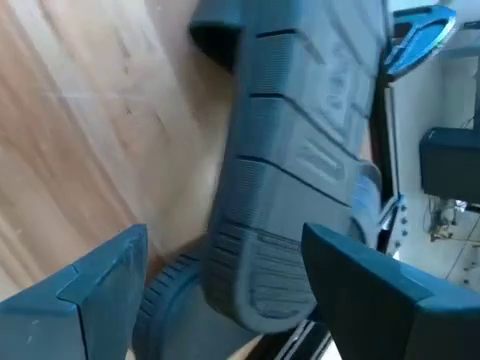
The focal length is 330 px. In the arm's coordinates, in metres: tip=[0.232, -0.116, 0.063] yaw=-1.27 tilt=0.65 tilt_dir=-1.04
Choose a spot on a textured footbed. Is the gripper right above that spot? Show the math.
Textured footbed: pixel (313, 41)
Going straight down, the gripper lands at: (127, 187)
Offset right in the image ≈ 0.055 m
Offset up in the image ≈ 0.070 m
Image right, in the arm's axes = (cos(yaw), sin(yaw)) = (cos(-1.27), sin(-1.27)) = (0.296, -0.955)
Image up, in the arm's axes = (-sin(yaw), cos(yaw)) = (0.955, 0.296)
Move = offset right × image right + offset up × image up = 0.055 × (0.296, -0.955) + 0.070 × (0.955, 0.296) = (0.083, -0.032) m
Target = tip + move = (0.232, -0.116) + (0.083, -0.032) = (0.315, -0.148) m
Distance to move = √(0.083² + (-0.032)²) = 0.089 m
Lined up (within 0.02 m)? 0.089 ≥ 0.02, so no
